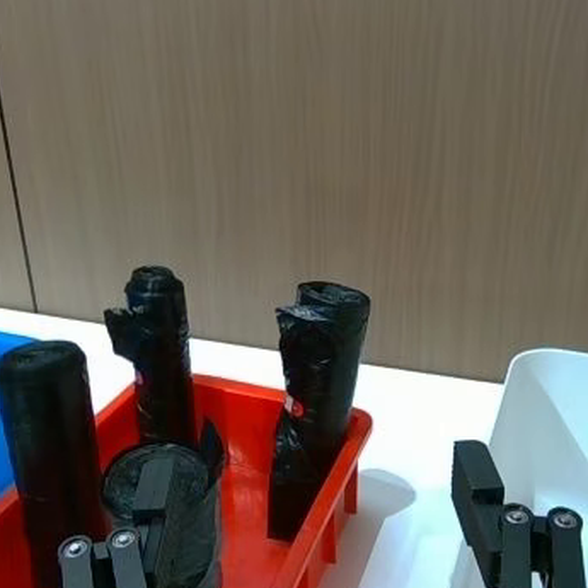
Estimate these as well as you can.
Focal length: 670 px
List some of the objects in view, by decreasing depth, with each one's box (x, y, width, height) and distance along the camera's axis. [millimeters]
1. black plastic bag roll: [104, 266, 90, 181], 437 mm
2. black plastic bag roll: [268, 281, 102, 259], 396 mm

